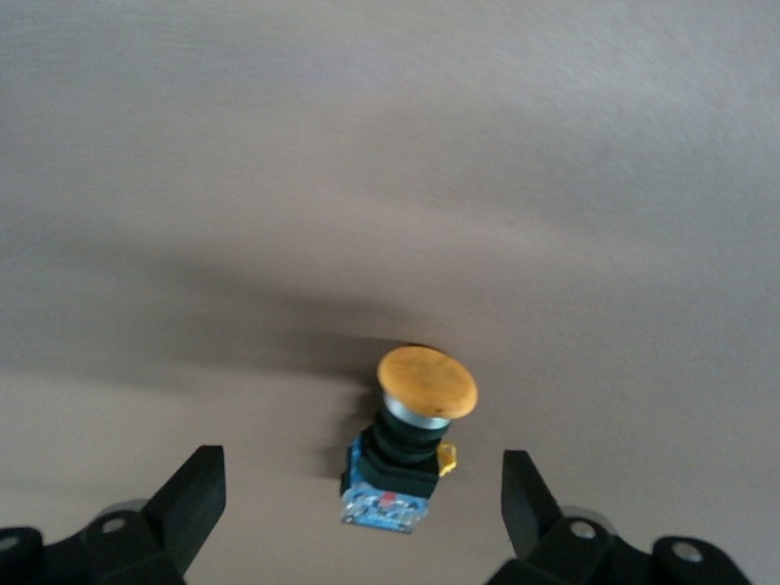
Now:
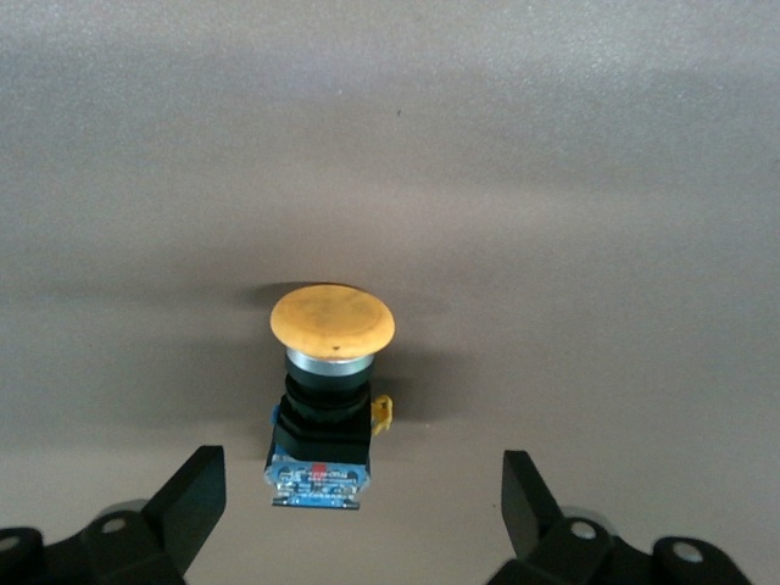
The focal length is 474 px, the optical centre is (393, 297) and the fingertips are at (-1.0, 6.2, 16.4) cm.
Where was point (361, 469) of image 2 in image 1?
[422, 502]
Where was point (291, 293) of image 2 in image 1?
[395, 351]
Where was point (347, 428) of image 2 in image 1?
[420, 468]
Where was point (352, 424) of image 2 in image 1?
[424, 465]
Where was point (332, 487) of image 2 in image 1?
[395, 513]
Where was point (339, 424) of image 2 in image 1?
[415, 465]
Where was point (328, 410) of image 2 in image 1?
[410, 453]
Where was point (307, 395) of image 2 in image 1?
[394, 437]
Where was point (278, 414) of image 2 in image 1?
[363, 447]
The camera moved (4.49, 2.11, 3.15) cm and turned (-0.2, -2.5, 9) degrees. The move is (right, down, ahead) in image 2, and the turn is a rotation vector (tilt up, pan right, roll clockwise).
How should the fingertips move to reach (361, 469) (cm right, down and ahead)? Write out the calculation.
Same point in image 1: (422, 502)
Lens distortion: small
With the camera's turn undone = (422, 502) rotated by (0.2, 2.5, -9) degrees = (474, 492)
Parallax in x = 474 − 361 = 113 px
Pixels from centre = 474 − 393 = 81 px
Depth = (focal length × move right − pixels from centre × move ahead) / parallax = (474 × 4.49 − 81 × 3.15) / 113 = (2128.26 − 255.15) / 113 = 1873.11 / 113 = 16.6 cm
Right of the camera = (x − centre x) × depth / focal length = (361 − 393) × 16.6 / 474 = -1.1 cm
Down from the camera = (y − centre y) × depth / focal length = (469 − 297) × 16.6 / 474 = 6.0 cm
Offset = (right, down, depth) − fingertips = (-1.1, 6.0, 16.6) − (-1.0, 6.2, 16.4) = (-0.1, -0.2, 0.2) cm
Between the fingers? yes
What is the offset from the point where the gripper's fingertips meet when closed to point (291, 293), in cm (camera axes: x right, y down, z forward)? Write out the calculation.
Same point in image 1: (395, 351)
Lens distortion: small
With the camera's turn undone = (395, 351) rotated by (0.2, 2.5, -9) degrees = (424, 347)
Parallax in x = 424 − 291 = 133 px
Pixels from centre = 424 − 393 = 31 px
Depth = (focal length × move right − pixels from centre × move ahead) / parallax = (474 × 4.49 − 31 × 3.15) / 133 = (2128.26 − 97.65) / 133 = 2030.61 / 133 = 15.3 cm
Right of the camera = (x − centre x) × depth / focal length = (291 − 393) × 15.3 / 474 = -3.3 cm
Down from the camera = (y − centre y) × depth / focal length = (293 − 297) × 15.3 / 474 = -0.1 cm
Offset = (right, down, depth) − fingertips = (-3.3, -0.1, 15.3) − (-1.0, 6.2, 16.4) = (-2.3, -6.3, -1.1) cm
Between the fingers? no
